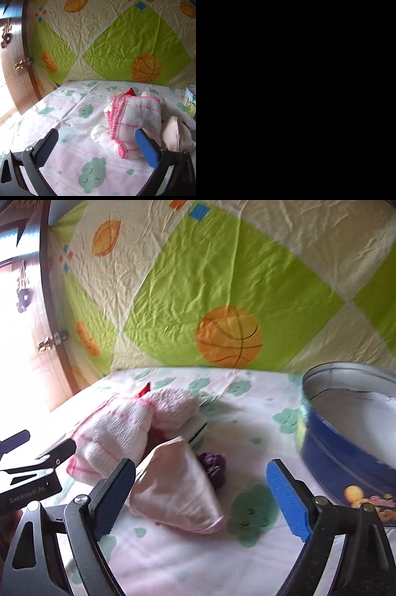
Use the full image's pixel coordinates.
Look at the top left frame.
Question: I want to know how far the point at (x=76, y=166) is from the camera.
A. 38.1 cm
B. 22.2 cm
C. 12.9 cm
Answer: C.

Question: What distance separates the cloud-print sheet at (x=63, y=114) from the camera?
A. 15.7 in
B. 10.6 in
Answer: B.

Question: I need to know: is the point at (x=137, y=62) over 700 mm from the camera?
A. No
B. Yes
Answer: A.

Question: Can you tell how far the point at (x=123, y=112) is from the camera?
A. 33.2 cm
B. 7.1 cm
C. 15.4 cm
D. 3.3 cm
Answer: C.

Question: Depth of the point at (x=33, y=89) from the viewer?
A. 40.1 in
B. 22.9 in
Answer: B.

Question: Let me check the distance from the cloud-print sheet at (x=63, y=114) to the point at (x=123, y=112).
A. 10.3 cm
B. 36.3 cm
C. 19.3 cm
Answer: C.

